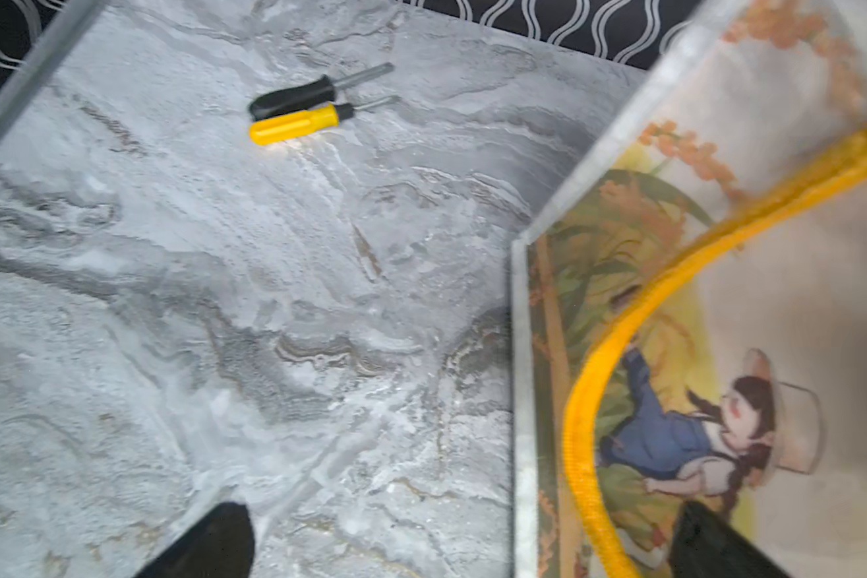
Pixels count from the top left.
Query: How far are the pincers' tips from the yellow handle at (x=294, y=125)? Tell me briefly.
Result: 36.3 centimetres, roughly.
